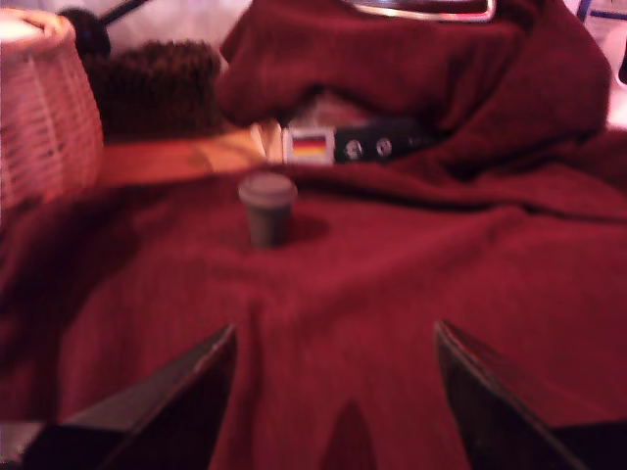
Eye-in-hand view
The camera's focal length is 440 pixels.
How far away does the surface at column 266, row 387 sit from the point where this was shot? No need to be exact.
Answer:
about 19 cm
When you look at this picture and think about how far things are from the camera, which would you say is nearer, the small flag label at pixel column 312, row 148 or the red table at pixel column 391, row 293?
Answer:
the red table
i need the depth for the wicker basket at pixel column 43, row 107
No need to be exact.
Answer:
about 26 cm
i need the depth for the surface at column 580, row 101
No need to be exact.
Answer:
about 35 cm
